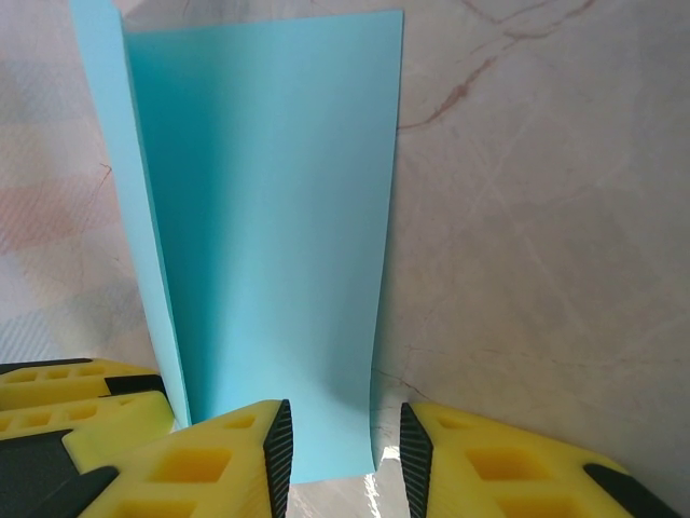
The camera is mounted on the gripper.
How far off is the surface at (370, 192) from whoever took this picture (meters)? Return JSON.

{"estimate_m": 0.078}

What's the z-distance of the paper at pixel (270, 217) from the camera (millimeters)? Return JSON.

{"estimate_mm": 98}

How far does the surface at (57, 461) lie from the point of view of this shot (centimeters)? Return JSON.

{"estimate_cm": 12.5}

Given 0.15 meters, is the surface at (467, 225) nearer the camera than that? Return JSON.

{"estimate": true}

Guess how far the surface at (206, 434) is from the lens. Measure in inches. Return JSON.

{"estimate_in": 2.8}

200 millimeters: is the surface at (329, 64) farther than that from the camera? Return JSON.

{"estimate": false}

